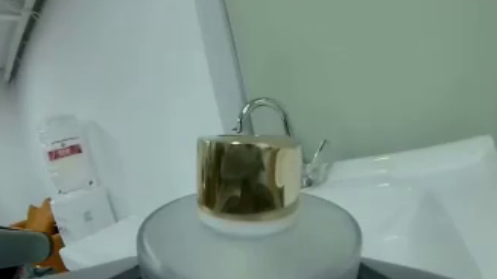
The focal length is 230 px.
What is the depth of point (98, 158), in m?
1.268
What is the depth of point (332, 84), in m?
0.754
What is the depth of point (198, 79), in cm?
80.6
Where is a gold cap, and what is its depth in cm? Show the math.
Position in the image: (246, 175)
Edge pixels: (250, 137), (250, 220)
Apparent span = 220 - 137 = 83 px
Actual span: about 2.0 cm
Depth = focal length * actual span / apparent span = 230 * 2.0 / 83 = 5.5 cm
